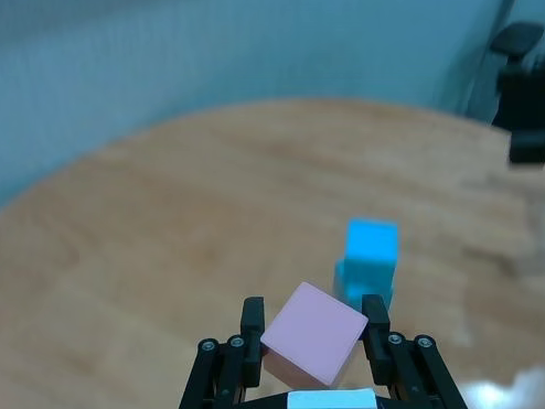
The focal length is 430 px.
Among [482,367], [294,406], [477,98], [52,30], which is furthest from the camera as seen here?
[477,98]

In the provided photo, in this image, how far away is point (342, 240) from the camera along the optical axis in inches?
13.41

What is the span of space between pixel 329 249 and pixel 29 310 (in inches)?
8.58

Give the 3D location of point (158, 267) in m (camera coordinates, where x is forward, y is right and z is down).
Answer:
(0.329, -0.085, 0.047)

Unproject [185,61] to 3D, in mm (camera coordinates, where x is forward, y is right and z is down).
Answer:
(485, -97, -162)

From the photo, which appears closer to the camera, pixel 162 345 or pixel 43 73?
pixel 162 345

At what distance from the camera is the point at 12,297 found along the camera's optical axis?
314mm

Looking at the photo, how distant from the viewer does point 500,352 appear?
266mm

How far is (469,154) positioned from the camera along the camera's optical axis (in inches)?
16.40

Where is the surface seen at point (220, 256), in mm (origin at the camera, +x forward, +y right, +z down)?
(334, -40, 39)

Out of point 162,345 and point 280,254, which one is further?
point 280,254

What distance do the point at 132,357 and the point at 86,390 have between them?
0.100ft

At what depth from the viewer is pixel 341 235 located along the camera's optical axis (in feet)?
1.134

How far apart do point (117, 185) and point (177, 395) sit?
21.4 centimetres

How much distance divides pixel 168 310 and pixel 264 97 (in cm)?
38.8

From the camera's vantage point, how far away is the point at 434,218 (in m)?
0.354

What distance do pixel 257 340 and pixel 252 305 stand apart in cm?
1.8

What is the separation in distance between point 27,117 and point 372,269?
1.077ft

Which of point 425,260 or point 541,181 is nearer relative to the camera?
point 425,260

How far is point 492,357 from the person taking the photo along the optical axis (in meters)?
0.264

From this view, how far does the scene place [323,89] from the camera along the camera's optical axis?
712 mm

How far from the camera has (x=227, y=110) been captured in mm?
496

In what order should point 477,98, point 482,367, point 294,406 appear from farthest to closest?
1. point 477,98
2. point 482,367
3. point 294,406
